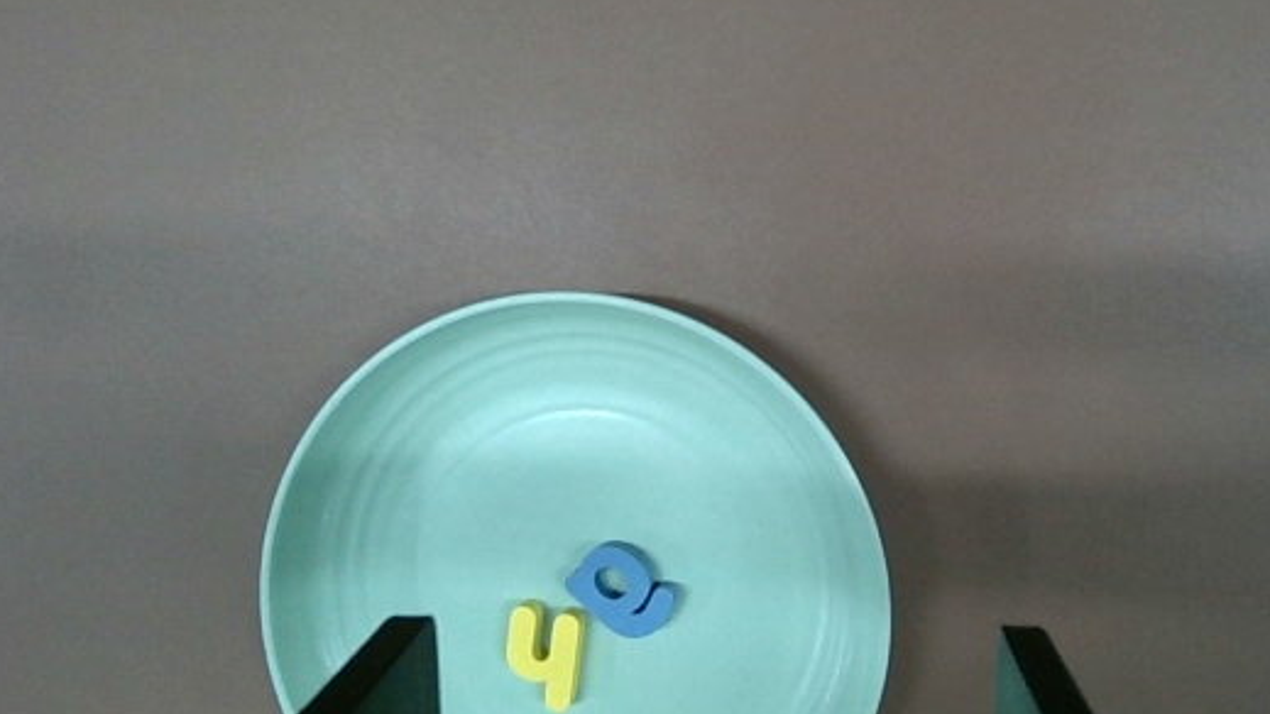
[request] From the image, estimate how long the blue a-like letter really is.
[A] 14 mm
[B] 9 mm
[C] 22 mm
[D] 34 mm
[reply] [D]
[request] Width across the blue a-like letter, please.
[A] 24 mm
[B] 49 mm
[C] 202 mm
[D] 100 mm
[reply] [A]
[request] At what distance from the camera does the blue a-like letter appear?
[A] 315 mm
[B] 522 mm
[C] 867 mm
[reply] [A]
